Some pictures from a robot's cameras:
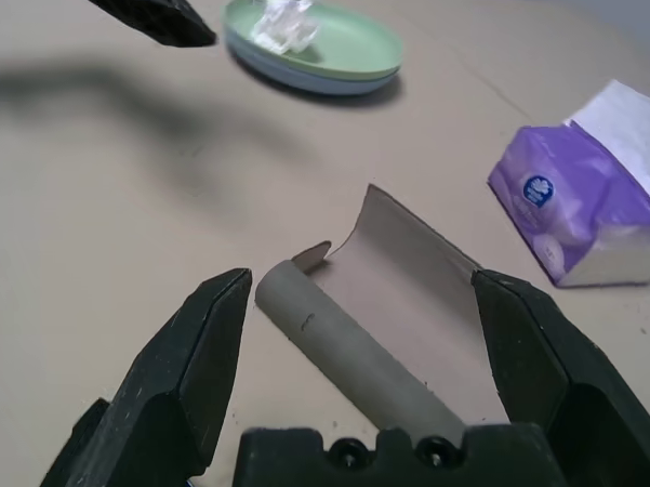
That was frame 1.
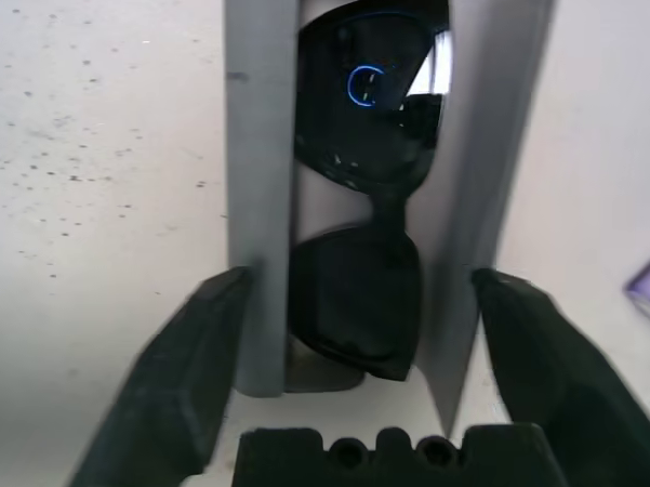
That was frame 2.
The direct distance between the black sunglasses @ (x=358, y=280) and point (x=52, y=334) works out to 12.8 cm.
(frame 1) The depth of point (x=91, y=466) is 6.1 cm.
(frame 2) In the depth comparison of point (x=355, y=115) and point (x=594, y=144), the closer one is point (x=355, y=115).
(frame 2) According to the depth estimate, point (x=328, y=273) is 15.9 cm from the camera.
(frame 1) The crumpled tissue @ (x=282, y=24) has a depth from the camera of 40.4 cm.
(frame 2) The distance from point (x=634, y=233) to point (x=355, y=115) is 14.6 cm.
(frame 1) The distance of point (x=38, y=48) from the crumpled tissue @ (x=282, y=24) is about 20.9 cm.
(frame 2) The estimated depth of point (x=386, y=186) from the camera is 14.2 cm.
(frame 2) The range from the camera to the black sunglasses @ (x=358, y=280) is 15.8 cm.
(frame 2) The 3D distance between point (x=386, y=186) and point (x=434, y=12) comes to 5.3 cm.
